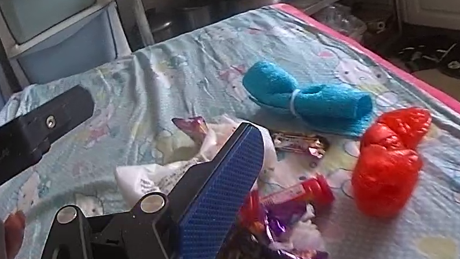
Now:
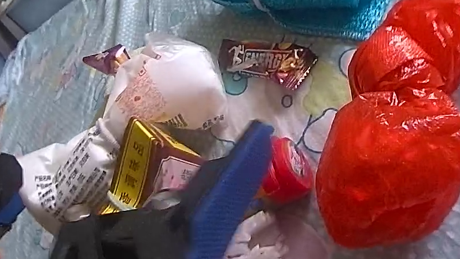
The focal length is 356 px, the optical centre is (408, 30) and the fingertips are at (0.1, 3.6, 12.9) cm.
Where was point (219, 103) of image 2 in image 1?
[272, 160]
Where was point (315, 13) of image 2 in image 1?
[329, 119]
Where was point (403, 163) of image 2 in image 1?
[389, 167]
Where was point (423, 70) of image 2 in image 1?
[396, 141]
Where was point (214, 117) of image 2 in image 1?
[268, 168]
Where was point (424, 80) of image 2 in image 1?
[397, 144]
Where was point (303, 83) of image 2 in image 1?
[324, 155]
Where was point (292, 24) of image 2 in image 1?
[313, 124]
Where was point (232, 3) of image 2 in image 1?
[273, 107]
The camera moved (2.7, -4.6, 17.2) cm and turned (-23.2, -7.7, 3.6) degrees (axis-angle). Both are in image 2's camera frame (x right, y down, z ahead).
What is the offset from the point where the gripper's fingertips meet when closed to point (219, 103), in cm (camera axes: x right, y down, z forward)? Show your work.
In image 1: (272, 160)
Lens distortion: significant, but it mostly cancels in the depth
Without the rotation = (272, 160) rotated by (23.2, 7.7, -3.6) degrees = (335, 14)
Parallax in x = 335 - 219 = 116 px
Pixels from centre = 335 - 408 = -73 px
Depth = (focal length × move right - pixels from centre × move ahead) / parallax = (356 × 2.7 - (-73) × 17.2) / 116 = (961.2 - (-1255.6)) / 116 = 2216.8 / 116 = 19.1 cm
Right of the camera ≈ -11.5 cm
Down from the camera ≈ 4.4 cm
Offset = (right, down, depth) - fingertips = (-11.5, 4.4, 19.1) - (0.1, 3.6, 12.9) = (-11.6, 0.8, 6.2) cm
Between the fingers? no
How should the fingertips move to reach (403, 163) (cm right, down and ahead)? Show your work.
In image 1: (389, 167)
Lens distortion: small
Without the rotation = (389, 167) rotated by (23.2, 7.7, -3.6) degrees = (441, 16)
Parallax in y = 16 - 163 = -147 px
Pixels from centre = 16 - 30 = -14 px
Depth = (focal length × move down - pixels from centre × move ahead) / parallax = (356 × (-4.6) - (-14) × 17.2) / (-147) = (-1637.6 - (-240.8)) / (-147) = -1396.8 / (-147) = 9.5 cm
Right of the camera = (x - centre x) × depth / focal length = (403 - 408) × 9.5 / 356 = -0.1 cm
Down from the camera = (y - centre y) × depth / focal length = (163 - 30) × 9.5 / 356 = 3.5 cm
Offset = (right, down, depth) - fingertips = (-0.1, 3.5, 9.5) - (0.1, 3.6, 12.9) = (-0.2, -0.1, -3.4) cm
Between the fingers? maybe
